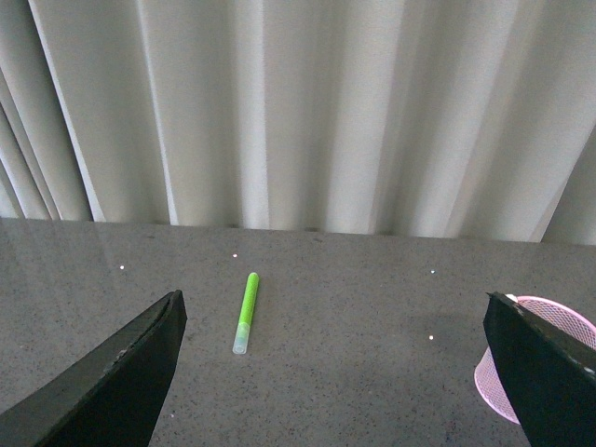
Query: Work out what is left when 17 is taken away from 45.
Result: 28
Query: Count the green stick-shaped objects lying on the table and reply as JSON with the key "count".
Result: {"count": 1}
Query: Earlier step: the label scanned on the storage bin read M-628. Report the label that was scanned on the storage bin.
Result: M-628
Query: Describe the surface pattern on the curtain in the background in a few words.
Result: plain with vertical folds
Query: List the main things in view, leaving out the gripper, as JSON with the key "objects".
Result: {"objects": ["green marker-like stick", "pink mesh container", "dark grey tabletop", "light grey curtain"]}
Query: how much deeper in the frame is the spot at pixel (93, 165) than the spot at pixel (493, 88)
Reply in plain English.
Result: Something like 8.1 cm.
